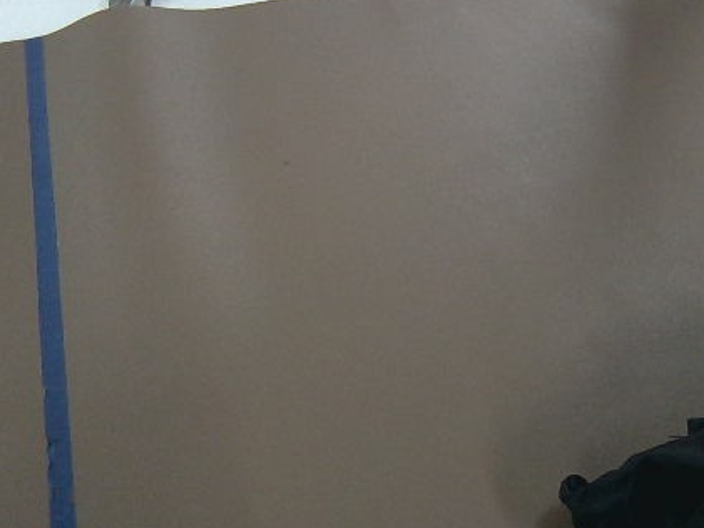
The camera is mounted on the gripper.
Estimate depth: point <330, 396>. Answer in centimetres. Roughly 34.5 centimetres.
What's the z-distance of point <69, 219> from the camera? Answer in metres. Roughly 0.395 metres.
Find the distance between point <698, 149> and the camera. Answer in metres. Roughly 0.405 metres.
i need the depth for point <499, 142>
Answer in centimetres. Roughly 41.1 centimetres.
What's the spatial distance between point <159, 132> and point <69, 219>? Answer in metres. Roughly 0.065 metres.
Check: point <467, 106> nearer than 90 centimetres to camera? Yes.
